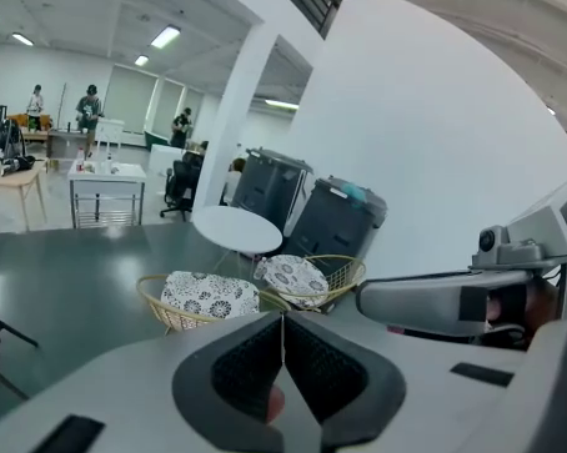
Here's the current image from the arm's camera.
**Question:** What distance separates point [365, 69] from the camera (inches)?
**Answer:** 65.8 inches

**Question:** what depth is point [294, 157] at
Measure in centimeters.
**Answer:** 234.7 centimeters

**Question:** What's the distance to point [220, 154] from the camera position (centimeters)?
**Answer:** 190.0 centimeters

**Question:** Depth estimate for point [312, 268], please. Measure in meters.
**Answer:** 1.220 meters

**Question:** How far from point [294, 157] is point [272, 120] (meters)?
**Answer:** 3.540 meters

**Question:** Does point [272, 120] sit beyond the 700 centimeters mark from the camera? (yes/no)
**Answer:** no

